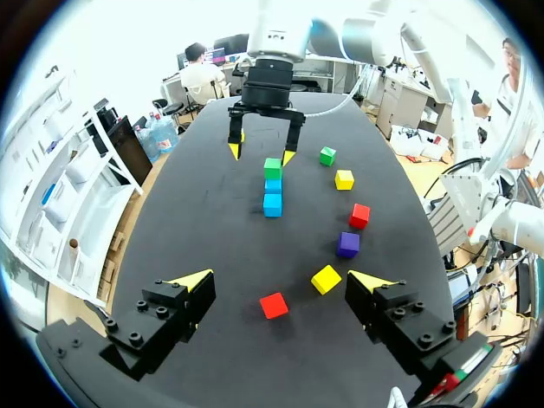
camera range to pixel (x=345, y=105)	63.9 centimetres.
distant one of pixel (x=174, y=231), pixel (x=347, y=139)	Pixel (x=347, y=139).
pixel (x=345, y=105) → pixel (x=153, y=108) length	233.6 centimetres.
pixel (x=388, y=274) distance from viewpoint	24.6 centimetres.
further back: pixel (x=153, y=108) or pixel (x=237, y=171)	Pixel (x=153, y=108).
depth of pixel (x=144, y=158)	158.6 centimetres.
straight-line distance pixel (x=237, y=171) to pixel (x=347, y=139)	32.8 centimetres.
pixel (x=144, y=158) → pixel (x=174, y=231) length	181.6 centimetres.
